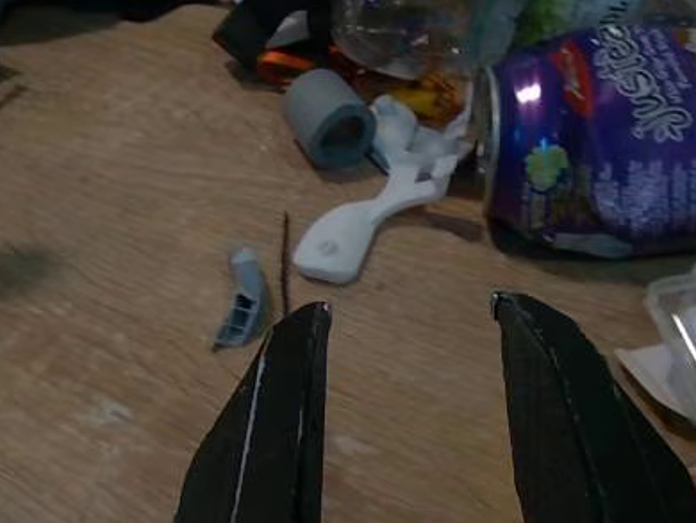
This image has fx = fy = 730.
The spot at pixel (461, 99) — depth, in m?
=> 0.30
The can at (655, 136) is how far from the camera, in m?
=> 0.21
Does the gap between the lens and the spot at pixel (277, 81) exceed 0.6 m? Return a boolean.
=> False
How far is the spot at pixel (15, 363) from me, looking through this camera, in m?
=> 0.21
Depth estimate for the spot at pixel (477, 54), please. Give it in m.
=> 0.26
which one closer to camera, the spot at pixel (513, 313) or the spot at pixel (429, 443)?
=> spot at pixel (513, 313)
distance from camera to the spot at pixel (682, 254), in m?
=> 0.24
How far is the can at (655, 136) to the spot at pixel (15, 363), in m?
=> 0.20
